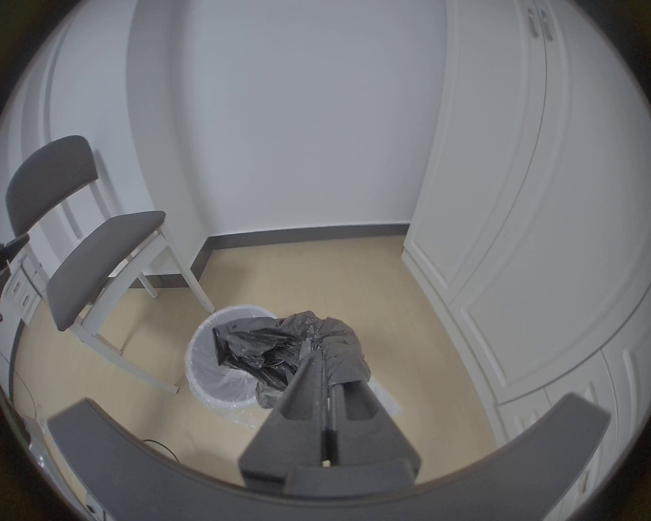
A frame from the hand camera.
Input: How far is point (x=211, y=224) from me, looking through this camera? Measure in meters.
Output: It's roughly 0.83 m from the lens.
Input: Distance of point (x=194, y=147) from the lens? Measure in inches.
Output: Point (x=194, y=147) sits about 22 in away.
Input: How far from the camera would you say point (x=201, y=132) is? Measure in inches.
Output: Estimated at 21 in.
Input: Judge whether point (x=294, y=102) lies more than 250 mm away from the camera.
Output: Yes
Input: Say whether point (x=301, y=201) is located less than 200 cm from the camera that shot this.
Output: Yes
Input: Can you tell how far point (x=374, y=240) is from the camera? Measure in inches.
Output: About 42 in.
